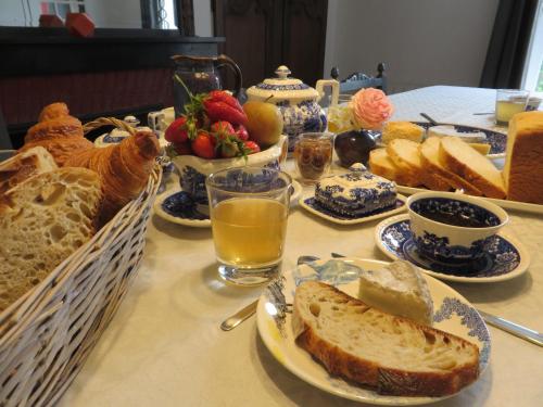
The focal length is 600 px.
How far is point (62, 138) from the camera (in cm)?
61.9
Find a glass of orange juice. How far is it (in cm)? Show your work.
Location: (249, 221)
Opposite edges: (248, 284), (249, 166)
Size in the image = sqrt((249 - 248)^2 + (284 - 166)^2) = 118 px
Physical size: about 11.1 cm
Distance = focal length * physical size / size in the image = 600 * 11.1 / 118 = 56.4 cm
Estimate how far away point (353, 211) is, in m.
0.669
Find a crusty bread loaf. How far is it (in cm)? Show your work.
Location: (379, 344)
Opposite edges: (292, 314), (472, 381)
Size in the image = sqrt((472 - 292)^2 + (381 - 314)^2) = 192 px
Physical size: about 14.4 cm
Distance = focal length * physical size / size in the image = 600 * 14.4 / 192 = 45.0 cm
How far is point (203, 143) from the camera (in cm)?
63.7
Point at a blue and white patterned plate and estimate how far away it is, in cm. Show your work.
Location: (191, 210)
Opposite edges: (154, 212), (301, 193)
Size in the image = sqrt((301 - 154)^2 + (212 - 193)^2) = 148 px
Physical size: about 16.7 cm
Distance = focal length * physical size / size in the image = 600 * 16.7 / 148 = 67.7 cm
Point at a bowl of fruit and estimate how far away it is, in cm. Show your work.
Location: (223, 139)
Opposite edges: (168, 154), (281, 121)
Size in the image = sqrt((281 - 168)^2 + (154 - 121)^2) = 118 px
Physical size: about 12.9 cm
Distance = focal length * physical size / size in the image = 600 * 12.9 / 118 = 65.6 cm
